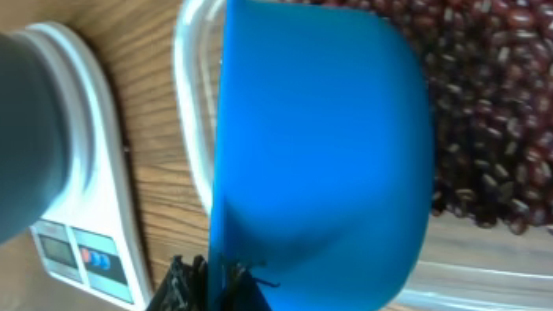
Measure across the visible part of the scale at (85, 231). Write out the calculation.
Physical size ≈ 22.1 cm
Edge pixels: (44, 22), (98, 296)
Size in the image = √((98 − 44)² + (296 − 22)²) = 279 px
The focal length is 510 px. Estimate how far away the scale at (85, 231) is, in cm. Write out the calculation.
Depth = focal length × physical size / size in the image = 510 × 22.1 / 279 = 40.4 cm
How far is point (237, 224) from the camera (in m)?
0.096
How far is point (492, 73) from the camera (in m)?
0.160
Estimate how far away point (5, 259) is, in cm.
59.1
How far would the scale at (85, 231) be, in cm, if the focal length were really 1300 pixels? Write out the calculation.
Depth = focal length × physical size / size in the image = 1300 × 22.1 / 279 = 103.0 cm
